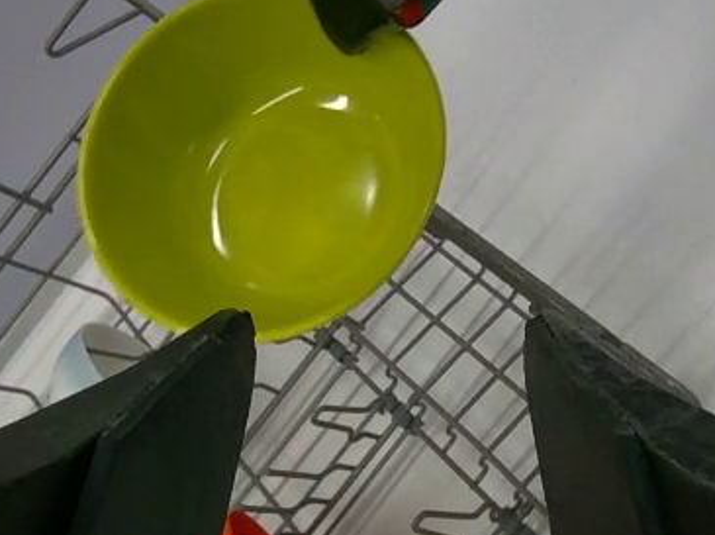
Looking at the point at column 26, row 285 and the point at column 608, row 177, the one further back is the point at column 26, row 285.
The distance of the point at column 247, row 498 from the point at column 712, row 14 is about 0.488 m.
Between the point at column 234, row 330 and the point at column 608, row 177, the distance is 0.444 m.
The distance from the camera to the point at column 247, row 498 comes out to 0.580 m.
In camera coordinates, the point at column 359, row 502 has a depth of 0.541 m.
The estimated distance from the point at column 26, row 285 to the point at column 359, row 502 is 0.392 m.
